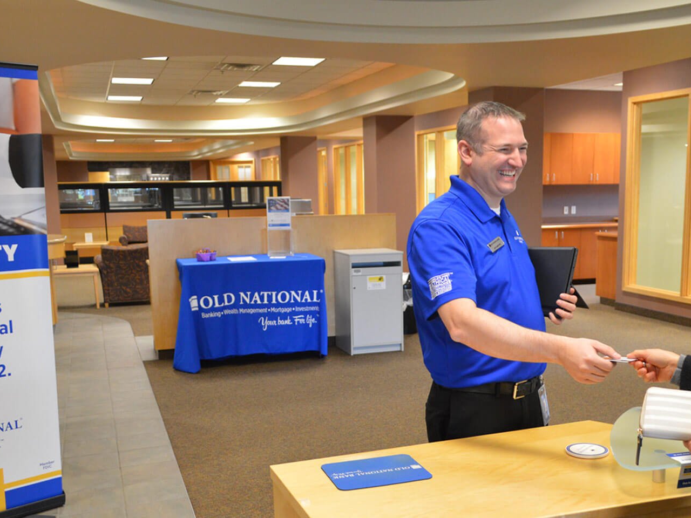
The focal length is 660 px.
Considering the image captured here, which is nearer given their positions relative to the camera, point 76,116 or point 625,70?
point 625,70

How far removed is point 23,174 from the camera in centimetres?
314

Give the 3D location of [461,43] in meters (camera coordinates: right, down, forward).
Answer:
(1.07, -1.96, 5.95)

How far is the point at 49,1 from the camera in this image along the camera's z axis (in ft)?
15.1

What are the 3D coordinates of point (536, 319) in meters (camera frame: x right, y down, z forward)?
(0.58, 0.19, 1.98)

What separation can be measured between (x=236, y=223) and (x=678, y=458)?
5.58 metres

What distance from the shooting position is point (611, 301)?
337 inches

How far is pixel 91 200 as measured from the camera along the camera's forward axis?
11434 mm

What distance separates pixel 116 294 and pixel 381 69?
5109 mm

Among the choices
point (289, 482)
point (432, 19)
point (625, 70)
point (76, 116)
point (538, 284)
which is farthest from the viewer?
point (76, 116)

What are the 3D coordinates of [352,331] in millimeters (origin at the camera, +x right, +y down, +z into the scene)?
(70, 694, 6355)

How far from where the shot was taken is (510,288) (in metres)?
1.91

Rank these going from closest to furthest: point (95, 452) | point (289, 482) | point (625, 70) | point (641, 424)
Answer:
point (641, 424) < point (289, 482) < point (95, 452) < point (625, 70)

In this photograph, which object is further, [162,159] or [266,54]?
[162,159]

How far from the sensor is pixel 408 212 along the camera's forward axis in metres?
11.9

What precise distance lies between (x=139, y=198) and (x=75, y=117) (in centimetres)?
259

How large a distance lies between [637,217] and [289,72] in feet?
17.3

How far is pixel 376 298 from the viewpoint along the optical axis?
6.36 m

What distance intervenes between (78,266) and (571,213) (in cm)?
807

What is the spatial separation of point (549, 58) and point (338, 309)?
3.30 meters

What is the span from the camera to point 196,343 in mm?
5996

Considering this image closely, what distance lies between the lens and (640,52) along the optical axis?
6047 mm
